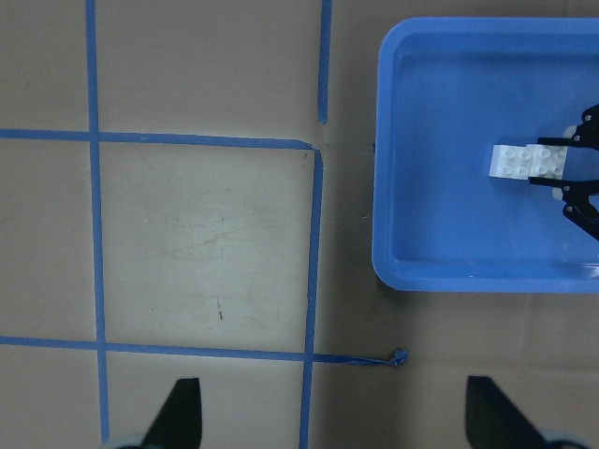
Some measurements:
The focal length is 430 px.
i need the depth for the blocks at (x=528, y=161)
A) 0.432 m B) 0.095 m C) 0.203 m
A
Estimate how far from the lens the tray at (x=449, y=234) is.
A) 0.924 m B) 0.468 m C) 0.237 m
B
What's the grasp width for the blocks at (x=528, y=161)?
A) 0.022 m B) 0.032 m C) 0.011 m D) 0.015 m
B
